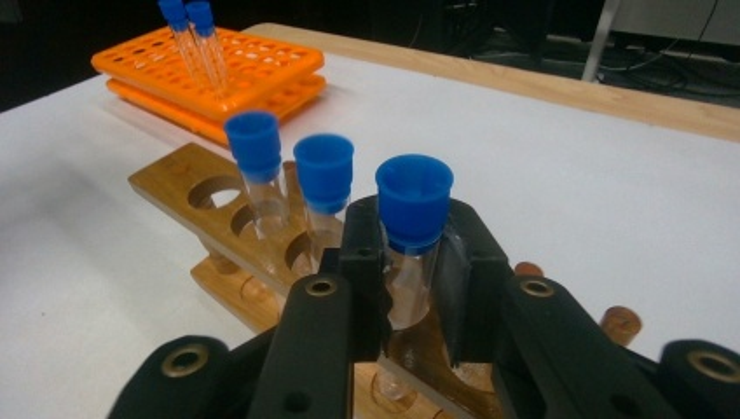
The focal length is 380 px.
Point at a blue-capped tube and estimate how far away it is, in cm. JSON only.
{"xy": [208, 49], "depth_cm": 28.0}
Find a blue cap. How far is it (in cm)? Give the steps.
Position in the image: (412, 177)
Edges: (414, 154), (414, 254)
Size in pixels = 254 − 154 = 100 px
True size ≈ 2.0 cm
Distance = focal length × true size / size in pixels = 380 × 2.0 / 100 = 7.6 cm
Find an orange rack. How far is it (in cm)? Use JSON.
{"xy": [273, 82], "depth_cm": 32.1}
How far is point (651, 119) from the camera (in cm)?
34.3
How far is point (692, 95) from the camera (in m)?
1.424
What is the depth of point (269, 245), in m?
0.132
